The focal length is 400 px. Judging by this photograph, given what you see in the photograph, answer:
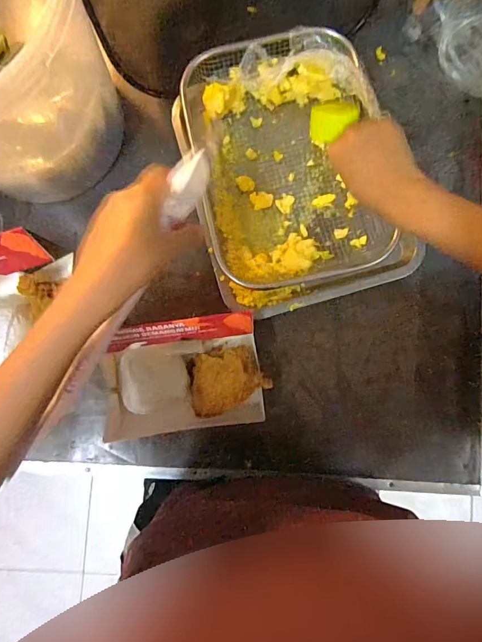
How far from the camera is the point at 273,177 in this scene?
519mm

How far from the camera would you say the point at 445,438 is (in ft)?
1.627

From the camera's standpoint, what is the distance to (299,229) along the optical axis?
50.7 centimetres

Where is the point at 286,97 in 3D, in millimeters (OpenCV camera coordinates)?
(60, -287, 512)

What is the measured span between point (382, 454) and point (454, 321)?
18.7 cm

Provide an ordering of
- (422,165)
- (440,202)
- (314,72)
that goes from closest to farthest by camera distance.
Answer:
(440,202)
(314,72)
(422,165)

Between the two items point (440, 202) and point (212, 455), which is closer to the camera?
point (440, 202)

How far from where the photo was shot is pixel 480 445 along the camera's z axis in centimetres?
49.2

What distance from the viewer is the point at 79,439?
506mm

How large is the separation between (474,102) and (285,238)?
0.304 meters

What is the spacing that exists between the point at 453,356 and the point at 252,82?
1.387ft

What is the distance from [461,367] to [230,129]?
1.377 feet

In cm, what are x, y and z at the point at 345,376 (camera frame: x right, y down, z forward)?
(13.2, 7.0, 50.6)

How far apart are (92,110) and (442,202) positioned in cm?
36.2

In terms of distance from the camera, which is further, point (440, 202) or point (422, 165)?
point (422, 165)

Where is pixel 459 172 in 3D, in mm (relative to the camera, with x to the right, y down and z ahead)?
(288, -195, 524)

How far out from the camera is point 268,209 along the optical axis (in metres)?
0.515

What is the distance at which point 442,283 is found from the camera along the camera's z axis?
49.5 cm

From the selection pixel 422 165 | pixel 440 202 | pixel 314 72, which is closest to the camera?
pixel 440 202

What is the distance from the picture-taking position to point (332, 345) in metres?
0.505

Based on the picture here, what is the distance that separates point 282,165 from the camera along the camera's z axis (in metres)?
0.521

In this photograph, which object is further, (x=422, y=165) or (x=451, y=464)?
(x=422, y=165)

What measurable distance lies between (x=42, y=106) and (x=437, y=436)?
592 millimetres
